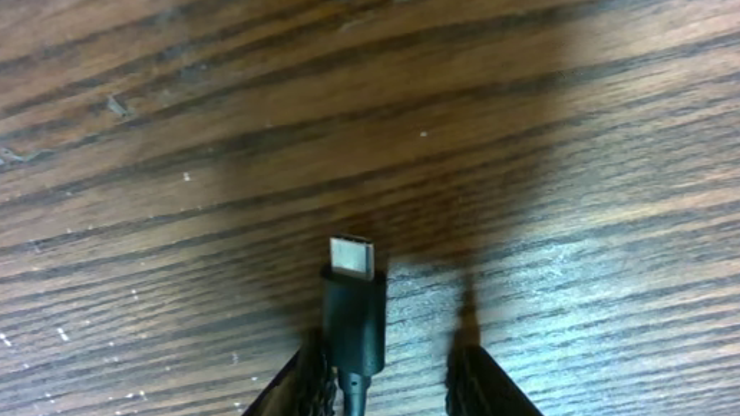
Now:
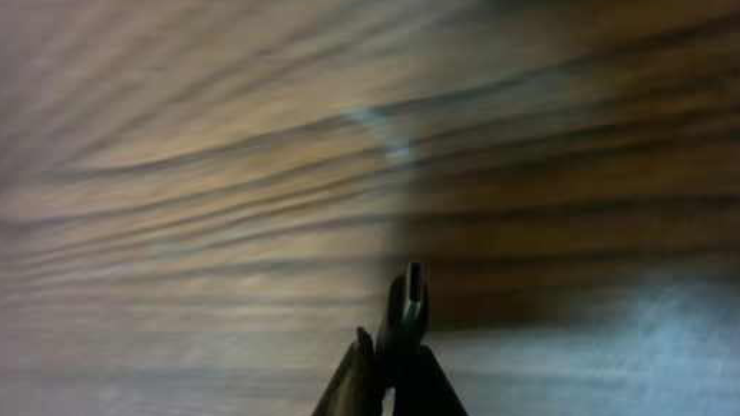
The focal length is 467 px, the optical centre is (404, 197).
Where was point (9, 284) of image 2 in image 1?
out of view
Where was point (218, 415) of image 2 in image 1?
[117, 415]
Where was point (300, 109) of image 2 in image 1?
out of view
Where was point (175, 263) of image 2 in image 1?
[29, 179]
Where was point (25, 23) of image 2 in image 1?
out of view
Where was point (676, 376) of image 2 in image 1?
out of view
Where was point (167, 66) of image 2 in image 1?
out of view
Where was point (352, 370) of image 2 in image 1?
on the gripper
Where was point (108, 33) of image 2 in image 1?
out of view
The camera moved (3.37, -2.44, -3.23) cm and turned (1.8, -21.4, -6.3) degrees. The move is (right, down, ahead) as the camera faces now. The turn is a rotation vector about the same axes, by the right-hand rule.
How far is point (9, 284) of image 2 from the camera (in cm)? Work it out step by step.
Match in image 1: out of view, so can't triangulate
Estimated depth ≈ 17.9 cm
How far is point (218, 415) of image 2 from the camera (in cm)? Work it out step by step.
Match in image 1: (117, 415)
Lens distortion: small
Corrected for the turn = (117, 415) rotated by (-1.8, 21.4, 6.3) degrees = (299, 381)
Disparity in x = 299 − 218 = 81 px
Pixels from centre = 299 − 404 = -105 px
Depth = (focal length × move right − pixels from centre × move ahead) / disparity = (467 × 3.37 − (-105) × (-3.23)) / 81 = (1573.79 − 339.15) / 81 = 1234.64 / 81 = 15.2 cm
